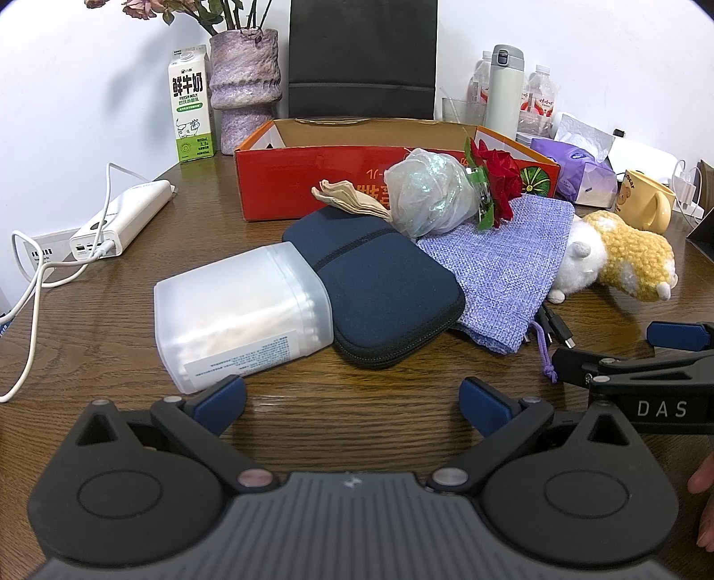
### camera to the spot at (139, 321) distance pls
[millimeters]
191

### Does the frosted plastic box located at (241, 308) appear deeper in the image than the spot at (349, 126)? (Y/N)
N

### What's the distance from my viewpoint to the navy pouch located at (379, 286), in millimeters?
178

### The spot at (613, 151) vs the spot at (381, 464): is the first one farther from the camera? (Y/N)
Y

